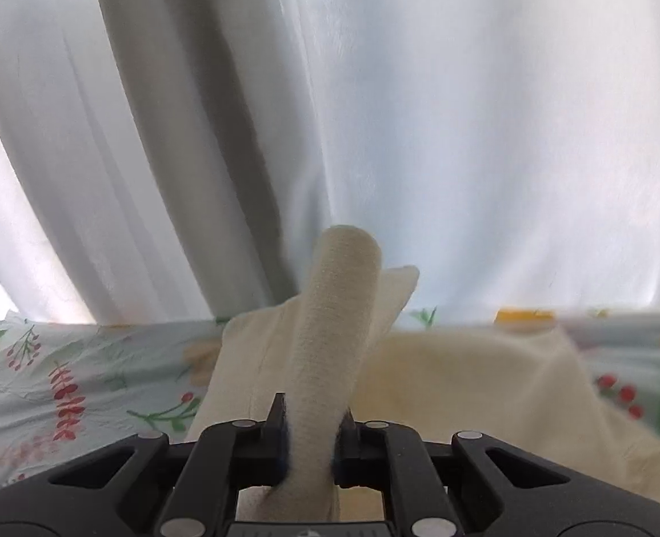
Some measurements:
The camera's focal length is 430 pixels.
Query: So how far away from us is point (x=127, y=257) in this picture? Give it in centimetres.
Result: 44 centimetres
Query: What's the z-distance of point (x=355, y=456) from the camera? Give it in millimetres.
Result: 88 millimetres
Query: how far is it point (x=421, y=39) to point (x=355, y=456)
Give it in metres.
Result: 0.29 metres
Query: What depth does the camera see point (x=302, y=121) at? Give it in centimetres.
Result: 33 centimetres
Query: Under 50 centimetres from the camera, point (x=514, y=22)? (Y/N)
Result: Y
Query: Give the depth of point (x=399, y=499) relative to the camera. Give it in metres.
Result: 0.06 metres
